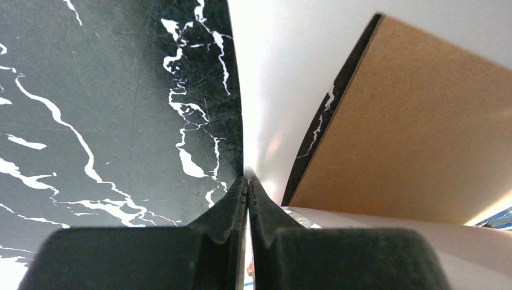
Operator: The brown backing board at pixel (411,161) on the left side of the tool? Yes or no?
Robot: No.
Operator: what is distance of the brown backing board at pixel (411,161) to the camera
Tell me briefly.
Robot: 16.1 cm.
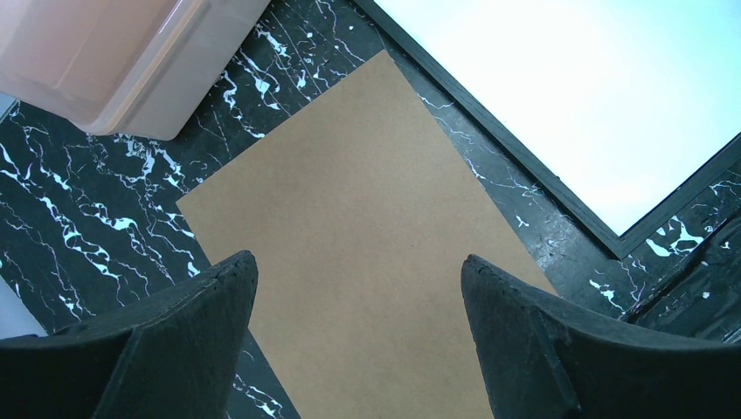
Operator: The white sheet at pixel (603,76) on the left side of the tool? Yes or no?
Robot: No.
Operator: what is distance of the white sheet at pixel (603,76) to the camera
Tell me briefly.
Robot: 37.6 cm.
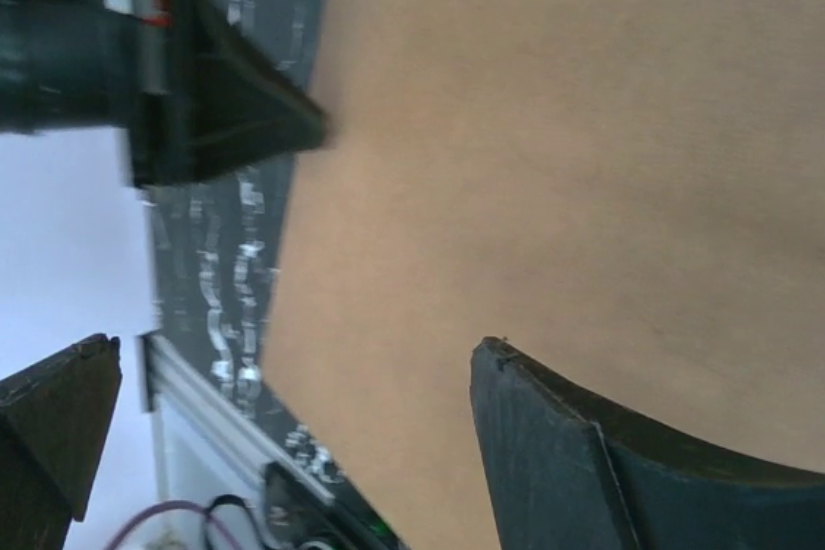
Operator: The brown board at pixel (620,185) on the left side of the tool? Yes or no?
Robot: No.
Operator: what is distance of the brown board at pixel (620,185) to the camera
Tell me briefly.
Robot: 22.2 cm.
